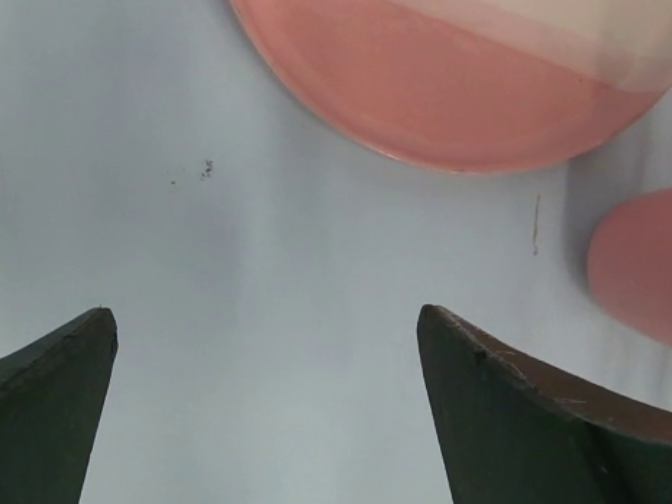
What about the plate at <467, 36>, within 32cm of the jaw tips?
Yes.

